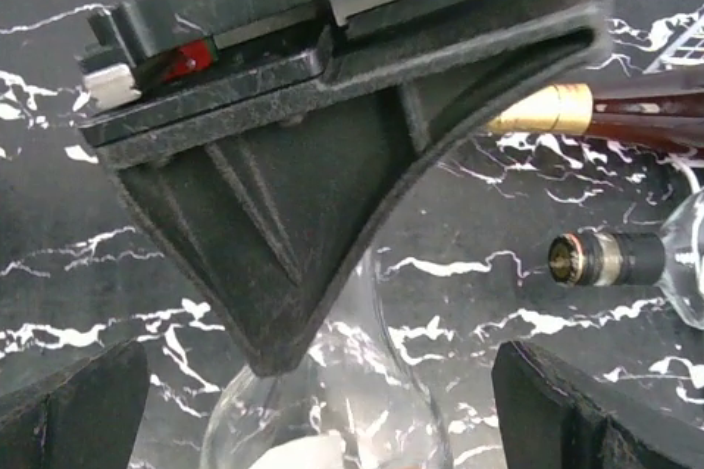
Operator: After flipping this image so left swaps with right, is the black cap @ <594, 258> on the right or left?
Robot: left
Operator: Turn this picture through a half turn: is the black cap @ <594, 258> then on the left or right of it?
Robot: left
